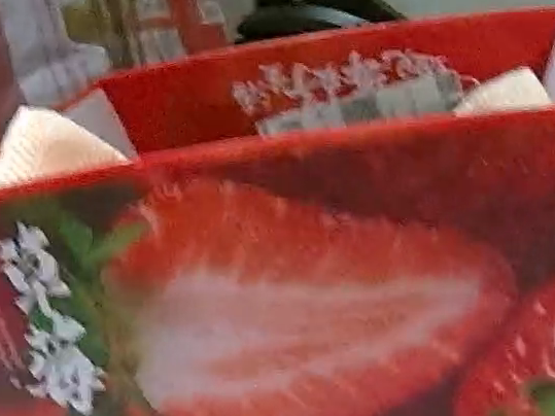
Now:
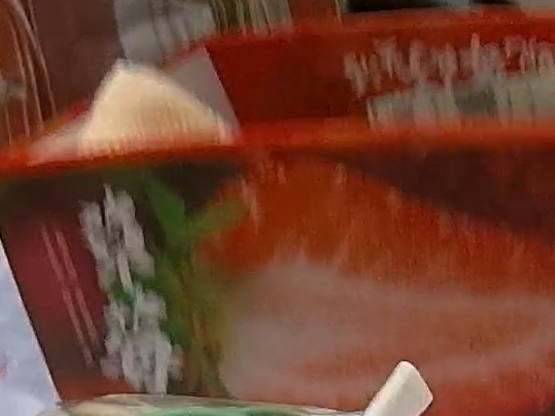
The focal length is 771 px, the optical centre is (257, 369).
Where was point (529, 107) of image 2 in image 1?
[411, 111]
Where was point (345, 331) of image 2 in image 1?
[249, 331]
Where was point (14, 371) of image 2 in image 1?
out of view
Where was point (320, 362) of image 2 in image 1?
[230, 363]
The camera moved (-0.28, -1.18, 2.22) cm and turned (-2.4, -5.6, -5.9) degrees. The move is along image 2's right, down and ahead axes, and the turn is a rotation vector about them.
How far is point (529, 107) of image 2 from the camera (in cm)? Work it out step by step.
In image 1: (411, 111)
Lens distortion: too large to triangulate
Depth ~ 40.1 cm
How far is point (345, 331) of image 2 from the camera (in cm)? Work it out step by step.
In image 1: (249, 331)
Lens distortion: small
Corrected for the turn = (249, 331) rotated by (2.4, 5.6, 5.9) degrees = (330, 302)
Shift in y = 302 - 331 = -29 px
Pixels from centre = 302 - 369 = -67 px
Depth = (focal length * move down - pixels from centre * move ahead) / shift = (771 * (-1.18) - (-67) * 2.22) / (-29) = (-909.78 - (-148.74)) / (-29) = -761.04 / (-29) = 26.2 cm
